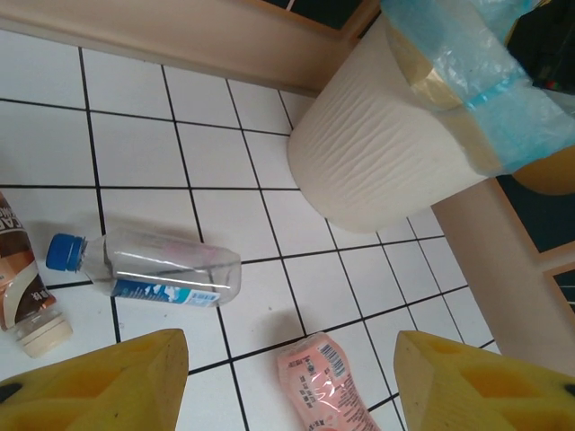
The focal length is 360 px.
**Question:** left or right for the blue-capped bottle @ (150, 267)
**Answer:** Left.

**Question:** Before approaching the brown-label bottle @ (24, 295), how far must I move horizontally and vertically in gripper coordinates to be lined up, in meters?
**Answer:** 0.195 m to the left and 0.095 m down.

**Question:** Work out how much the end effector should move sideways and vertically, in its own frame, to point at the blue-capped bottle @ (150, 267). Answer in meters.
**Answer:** 0.119 m to the left and 0.101 m down.

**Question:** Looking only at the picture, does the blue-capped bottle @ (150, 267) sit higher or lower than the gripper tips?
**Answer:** Higher.

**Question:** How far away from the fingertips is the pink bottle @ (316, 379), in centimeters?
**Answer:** 27.3 cm.

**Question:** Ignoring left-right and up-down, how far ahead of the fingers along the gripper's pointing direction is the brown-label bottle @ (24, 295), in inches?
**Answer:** 5.4 in.

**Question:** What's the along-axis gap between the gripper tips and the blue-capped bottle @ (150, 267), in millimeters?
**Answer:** 184 mm.

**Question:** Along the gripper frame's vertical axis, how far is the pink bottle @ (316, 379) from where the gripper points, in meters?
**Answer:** 0.216 m down.

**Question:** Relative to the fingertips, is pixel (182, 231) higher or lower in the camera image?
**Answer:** Higher.

